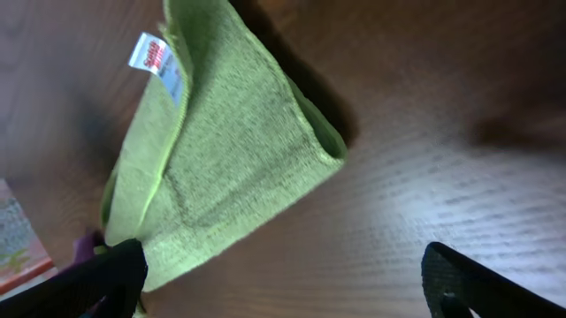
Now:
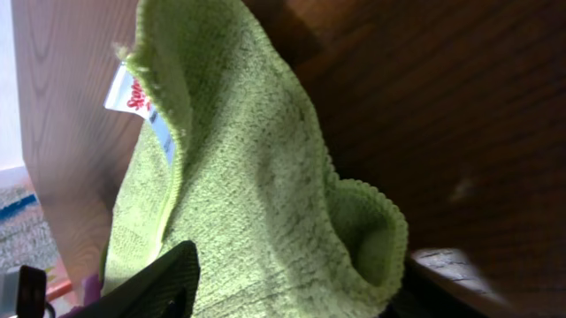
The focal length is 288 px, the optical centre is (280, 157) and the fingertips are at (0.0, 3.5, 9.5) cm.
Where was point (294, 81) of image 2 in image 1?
[261, 46]
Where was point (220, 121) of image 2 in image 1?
[209, 75]
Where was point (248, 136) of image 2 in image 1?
[231, 84]
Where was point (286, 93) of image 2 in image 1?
[256, 53]
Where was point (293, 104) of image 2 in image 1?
[261, 60]
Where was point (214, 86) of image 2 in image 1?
[203, 50]
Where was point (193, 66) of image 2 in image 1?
[189, 37]
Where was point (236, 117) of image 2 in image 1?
[221, 71]
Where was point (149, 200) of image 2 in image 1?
[157, 136]
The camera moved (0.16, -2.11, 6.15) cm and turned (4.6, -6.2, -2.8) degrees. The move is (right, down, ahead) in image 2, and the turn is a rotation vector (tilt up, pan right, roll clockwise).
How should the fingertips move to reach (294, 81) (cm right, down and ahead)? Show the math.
In image 1: (261, 46)
Lens distortion: small
With the camera's turn undone = (261, 46) rotated by (-4.6, 6.2, 2.8) degrees = (297, 72)
Shift in y = 72 - 81 = -9 px, too small to triangulate
Estimated depth ≈ 8.5 cm
Right of the camera = (x - centre x) × depth / focal length = (294 - 280) × 8.5 / 288 = 0.4 cm
Down from the camera = (y - centre y) × depth / focal length = (81 - 157) × 8.5 / 288 = -2.2 cm
From the fingertips = (right, down, depth) - fingertips = (0.4, -2.2, 8.5) - (0.0, 3.5, 9.5) = (0.4, -5.7, -1.0) cm
Would the fingertips close on that exact spot? no
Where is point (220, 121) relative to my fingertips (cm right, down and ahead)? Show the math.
In image 1: (209, 75)
Lens distortion: small
With the camera's turn undone = (209, 75) rotated by (-4.6, 6.2, 2.8) degrees = (246, 98)
Shift in x = 246 - 220 = 26 px
Pixels from centre = 246 - 280 = -34 px
Depth = (focal length × move right - pixels from centre × move ahead) / shift = (288 × 0.16 - (-34) × 6.15) / 26 = (46.08 - (-209.1)) / 26 = 255.18 / 26 = 9.8 cm
Right of the camera = (x - centre x) × depth / focal length = (220 - 280) × 9.8 / 288 = -2.0 cm
Down from the camera = (y - centre y) × depth / focal length = (121 - 157) × 9.8 / 288 = -1.2 cm
From the fingertips = (right, down, depth) - fingertips = (-2.0, -1.2, 9.8) - (0.0, 3.5, 9.5) = (-2.0, -4.7, 0.3) cm
Would the fingertips close on that exact spot? no
